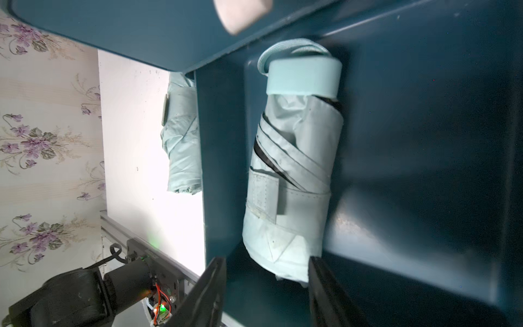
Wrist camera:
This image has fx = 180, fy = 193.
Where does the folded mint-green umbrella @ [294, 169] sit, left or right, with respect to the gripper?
right

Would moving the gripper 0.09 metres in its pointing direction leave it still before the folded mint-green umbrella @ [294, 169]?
Nope

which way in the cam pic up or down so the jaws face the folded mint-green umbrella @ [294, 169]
up

